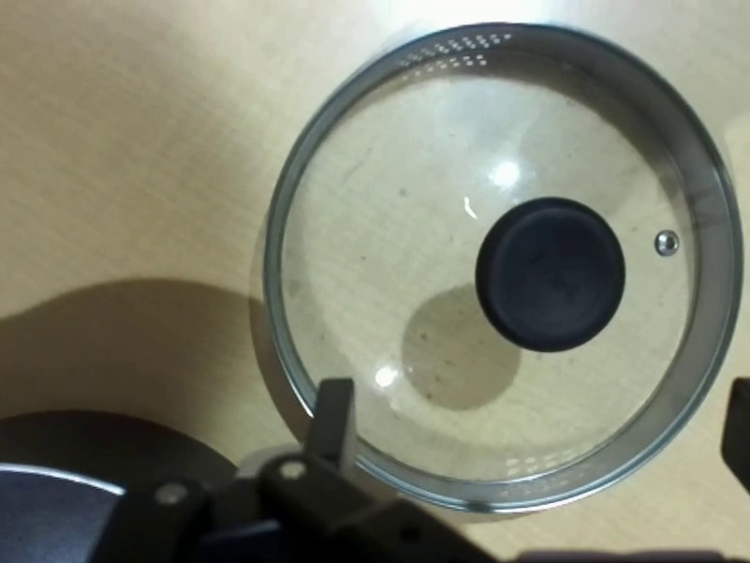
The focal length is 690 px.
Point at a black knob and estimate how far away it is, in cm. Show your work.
Pixel: (551, 256)
Opposite edges: (550, 198), (550, 351)
Span in pixels = 351 - 198 = 153 px
Actual span ≈ 5.6 cm
Distance from the camera = focal length * actual span / span in pixels = 690 * 5.6 / 153 = 25.3 cm
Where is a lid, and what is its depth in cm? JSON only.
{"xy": [501, 273], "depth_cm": 24.8}
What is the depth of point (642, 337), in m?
0.337
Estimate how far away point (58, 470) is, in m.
0.217
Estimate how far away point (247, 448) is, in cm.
31.8
